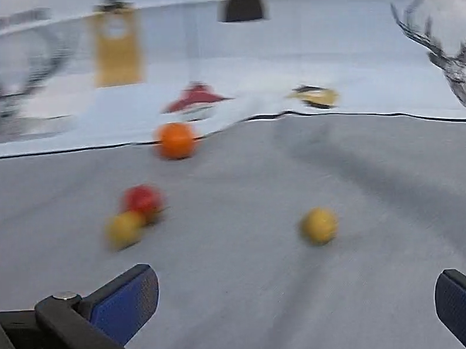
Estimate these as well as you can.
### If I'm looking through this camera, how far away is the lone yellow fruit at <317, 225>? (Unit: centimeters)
32.6 centimeters.

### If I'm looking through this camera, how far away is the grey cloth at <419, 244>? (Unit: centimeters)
32.5 centimeters.

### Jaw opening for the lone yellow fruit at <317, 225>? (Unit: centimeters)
3.1 centimeters.

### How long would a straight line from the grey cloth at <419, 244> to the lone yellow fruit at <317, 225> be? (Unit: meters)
0.080 meters.

